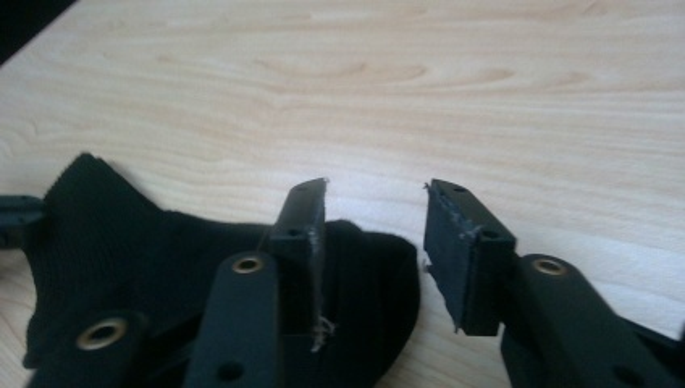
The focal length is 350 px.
**Which of these is closer to the viewer: the surface at (260,235) or the surface at (621,262)? Answer in a sentence.**
It's the surface at (621,262).

**Tell me the distance from the camera to the surface at (616,202). Tell me briefly.**
Approximately 14.6 centimeters.

**What's the distance to the surface at (564,39) from the camera position? Answer in a sentence.**
I'd estimate 20.3 centimeters.

**What distance separates the surface at (398,151) from the camera? Tell me briefly.**
Around 19.3 centimeters.

**Find the real distance, not the image one, between the surface at (382,346) and the surface at (102,183). Tell me briefly.**
Best guess: 21.3 centimeters.

**How far does the surface at (102,183) lie from the point of view of this shot? Tell me briefly.**
Depth: 23.1 centimeters.

**i need the depth for the surface at (382,346)
Tell me briefly.**
About 12.0 centimeters from the camera.

